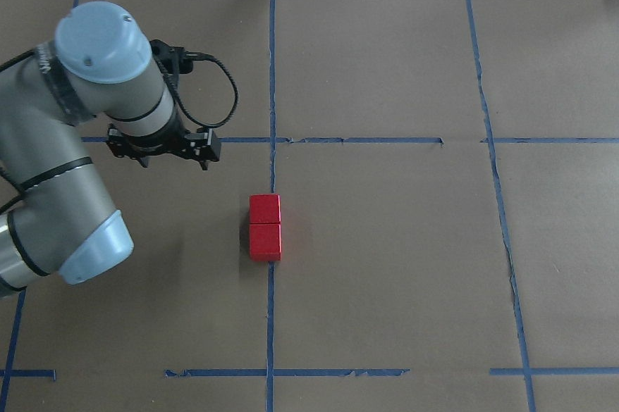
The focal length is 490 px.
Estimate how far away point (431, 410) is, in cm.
73.8
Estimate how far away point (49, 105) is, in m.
0.462
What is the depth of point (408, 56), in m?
0.971
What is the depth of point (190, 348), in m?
0.766
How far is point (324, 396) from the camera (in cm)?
74.4
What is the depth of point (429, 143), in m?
0.898
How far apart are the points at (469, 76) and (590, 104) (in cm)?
23.1
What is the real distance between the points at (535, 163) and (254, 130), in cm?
51.0
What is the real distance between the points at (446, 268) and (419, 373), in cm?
17.6
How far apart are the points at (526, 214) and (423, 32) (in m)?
0.408
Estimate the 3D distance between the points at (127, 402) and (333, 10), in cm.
81.2
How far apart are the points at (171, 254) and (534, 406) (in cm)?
60.9
